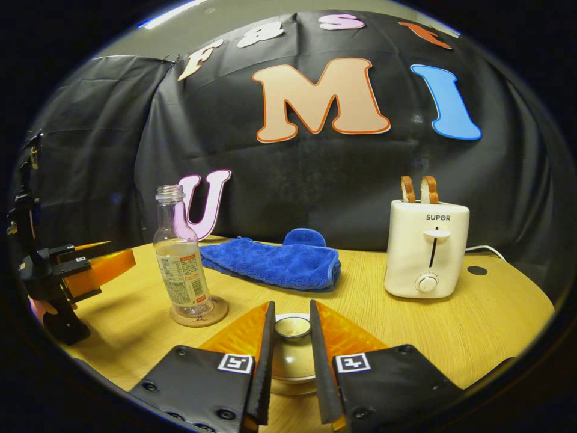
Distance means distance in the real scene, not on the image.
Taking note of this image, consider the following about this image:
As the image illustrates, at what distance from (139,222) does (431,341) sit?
1.221 meters

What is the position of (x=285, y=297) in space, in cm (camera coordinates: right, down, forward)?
(-0.6, 15.4, 29.6)

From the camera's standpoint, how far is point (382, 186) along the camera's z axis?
46.7cm

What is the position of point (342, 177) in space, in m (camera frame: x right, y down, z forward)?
(0.149, -0.122, 0.504)

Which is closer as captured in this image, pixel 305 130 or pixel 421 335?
pixel 421 335

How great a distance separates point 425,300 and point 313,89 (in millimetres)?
643

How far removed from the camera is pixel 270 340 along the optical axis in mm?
88

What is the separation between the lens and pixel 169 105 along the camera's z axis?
2.246ft

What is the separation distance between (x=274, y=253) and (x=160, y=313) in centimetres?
28.0

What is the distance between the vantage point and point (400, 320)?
7.72 inches

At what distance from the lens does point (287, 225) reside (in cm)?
61.3

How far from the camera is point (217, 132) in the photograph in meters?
0.616

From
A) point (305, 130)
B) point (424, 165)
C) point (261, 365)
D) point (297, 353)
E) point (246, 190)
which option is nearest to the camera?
point (261, 365)

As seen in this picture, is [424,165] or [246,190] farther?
[246,190]

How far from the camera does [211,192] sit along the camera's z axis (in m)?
0.674

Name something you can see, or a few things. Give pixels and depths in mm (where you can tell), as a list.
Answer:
- wooden table (487, 319)
- crumpled blue towel (277, 260): 382 mm
- water bottle (180, 258)
- teacup lid (292, 342): 102 mm
- round coaster (208, 318): 219 mm
- white toaster (425, 248): 223 mm

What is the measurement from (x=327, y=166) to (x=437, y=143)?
32.7cm

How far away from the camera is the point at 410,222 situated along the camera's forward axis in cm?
23.9
